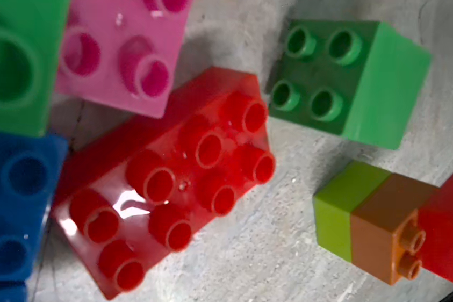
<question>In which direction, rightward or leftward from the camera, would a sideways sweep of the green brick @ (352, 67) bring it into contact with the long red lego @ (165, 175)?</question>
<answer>Leftward</answer>
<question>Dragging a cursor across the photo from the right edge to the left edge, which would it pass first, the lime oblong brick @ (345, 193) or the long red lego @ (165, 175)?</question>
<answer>The lime oblong brick</answer>
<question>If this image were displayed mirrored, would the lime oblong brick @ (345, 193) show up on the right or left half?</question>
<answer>Left</answer>
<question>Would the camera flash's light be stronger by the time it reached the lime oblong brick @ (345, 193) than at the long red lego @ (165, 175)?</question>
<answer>No</answer>
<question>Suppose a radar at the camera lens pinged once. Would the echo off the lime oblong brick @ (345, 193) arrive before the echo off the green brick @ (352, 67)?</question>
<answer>No</answer>
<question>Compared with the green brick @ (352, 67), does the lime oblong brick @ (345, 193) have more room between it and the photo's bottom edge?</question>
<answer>No</answer>
